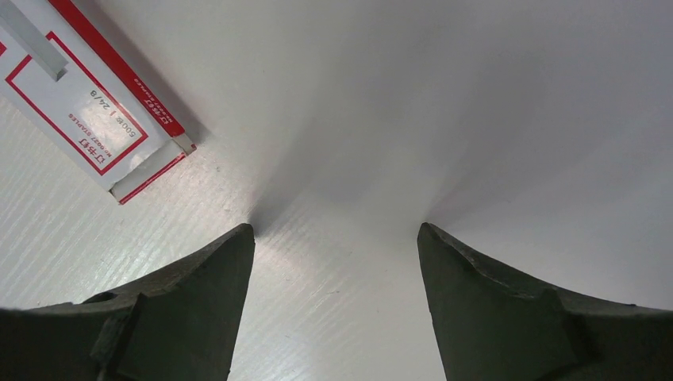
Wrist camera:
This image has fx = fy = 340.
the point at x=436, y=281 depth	12 centimeters
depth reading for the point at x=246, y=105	13 centimeters
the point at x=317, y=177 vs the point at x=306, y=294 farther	the point at x=306, y=294
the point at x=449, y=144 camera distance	14 centimeters
